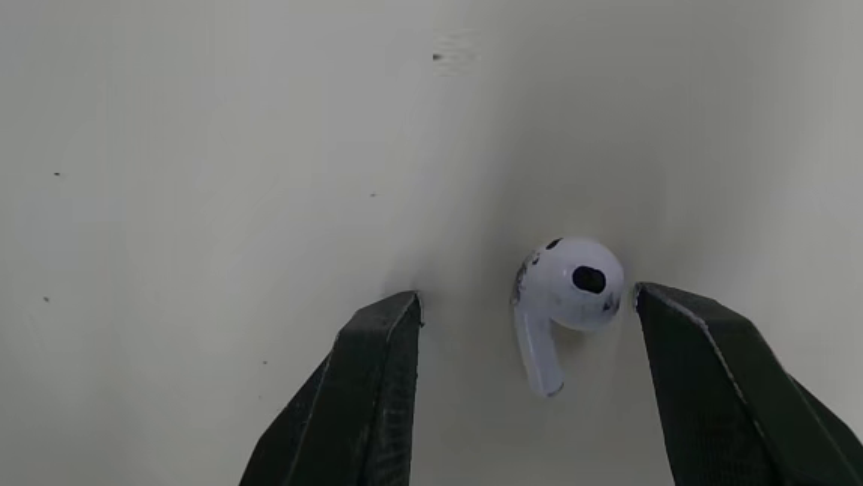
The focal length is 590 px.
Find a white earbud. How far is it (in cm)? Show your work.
Pixel: (564, 292)
Edges: (520, 354), (601, 246)
Apparent size = √((601 − 520)² + (354 − 246)²) = 135 px
Real size ≈ 2.3 cm
Distance = focal length × real size ÷ apparent size = 590 × 2.3 ÷ 135 = 10.1 cm
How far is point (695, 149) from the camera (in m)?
0.099
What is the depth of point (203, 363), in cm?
10.4
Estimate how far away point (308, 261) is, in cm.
10.1
